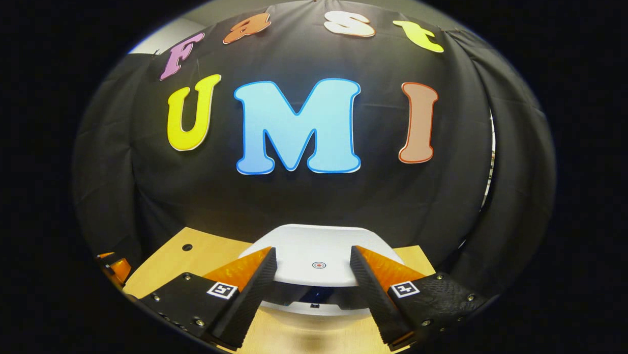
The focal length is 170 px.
I want the one farther from the camera, the spot at (219, 155) or the spot at (251, 98).
spot at (219, 155)
camera to the spot at (206, 100) distance pls
Report lengths in inches. Number only.
14.9
Depth estimate for the spot at (226, 132), please. Report lengths in inches. Number only.
16.1
Find the distance between the spot at (363, 112) and the camera. Report lengths in inches. Number only.
15.2
For this image, determine the depth of the spot at (402, 98). Report lengths in inches. Number only.
14.5
Let me know the depth of the spot at (267, 125). Report lengths in inches. Number only.
15.4
